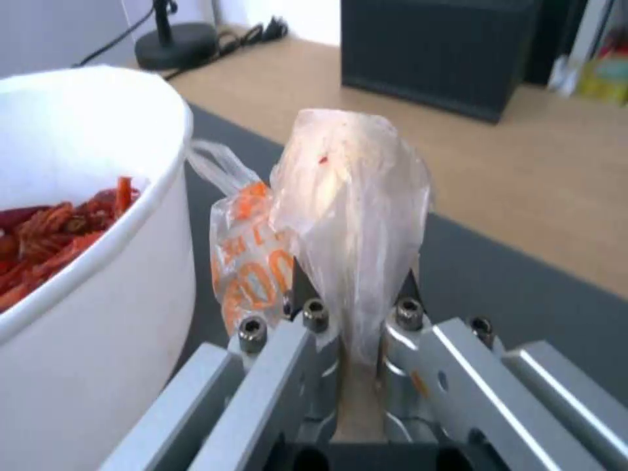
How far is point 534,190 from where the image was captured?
0.27 metres

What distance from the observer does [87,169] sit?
25.7 cm

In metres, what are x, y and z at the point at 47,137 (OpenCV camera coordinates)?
(-0.210, -0.058, 0.246)

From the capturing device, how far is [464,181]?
0.940 ft

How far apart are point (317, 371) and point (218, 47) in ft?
2.00

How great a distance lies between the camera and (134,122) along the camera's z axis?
0.775 feet

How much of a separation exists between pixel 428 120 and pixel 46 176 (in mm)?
371

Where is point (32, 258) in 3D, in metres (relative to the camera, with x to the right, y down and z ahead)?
(-0.201, 0.012, 0.223)

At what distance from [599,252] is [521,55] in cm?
19.9

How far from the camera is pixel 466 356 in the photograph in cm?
7.2

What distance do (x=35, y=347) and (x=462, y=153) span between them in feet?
1.09

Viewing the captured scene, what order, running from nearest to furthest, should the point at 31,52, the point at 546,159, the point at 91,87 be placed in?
the point at 91,87
the point at 546,159
the point at 31,52

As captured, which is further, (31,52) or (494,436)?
(31,52)

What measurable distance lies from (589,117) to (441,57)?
0.558 ft

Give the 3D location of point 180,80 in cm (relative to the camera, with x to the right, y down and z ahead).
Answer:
(-21.6, -18.7, 50.8)

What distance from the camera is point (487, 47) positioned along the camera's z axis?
12.64 inches

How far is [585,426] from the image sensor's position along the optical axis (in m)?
0.06

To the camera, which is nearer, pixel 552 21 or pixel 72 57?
pixel 552 21

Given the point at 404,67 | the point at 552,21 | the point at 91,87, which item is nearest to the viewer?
the point at 91,87

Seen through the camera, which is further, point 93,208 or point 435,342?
point 93,208

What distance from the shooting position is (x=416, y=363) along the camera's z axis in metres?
0.09

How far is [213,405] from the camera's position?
0.07 m

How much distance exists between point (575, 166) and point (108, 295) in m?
0.37
